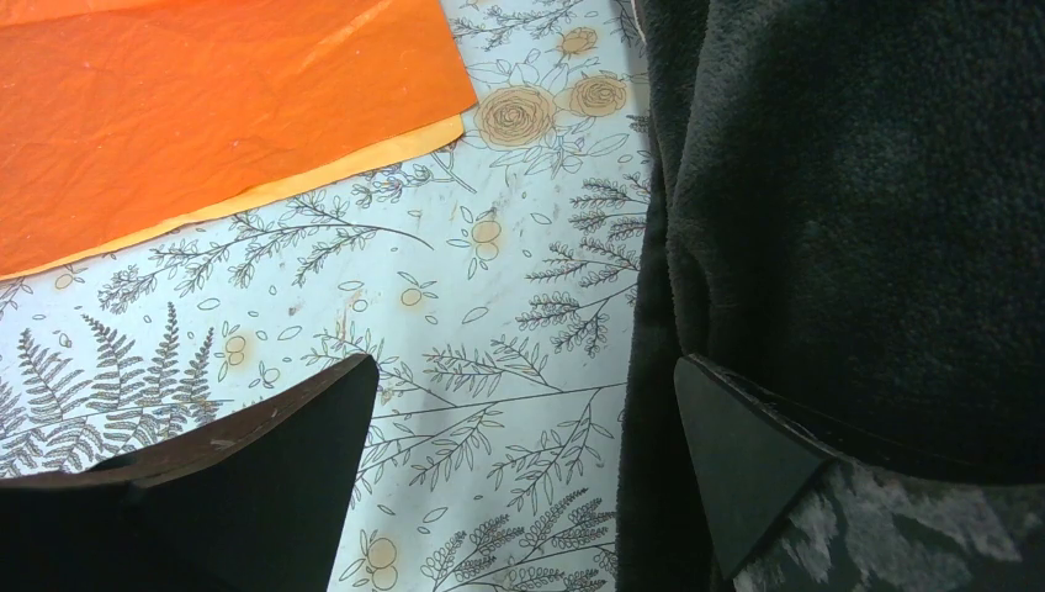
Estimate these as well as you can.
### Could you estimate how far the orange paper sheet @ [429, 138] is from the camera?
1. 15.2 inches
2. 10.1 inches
2

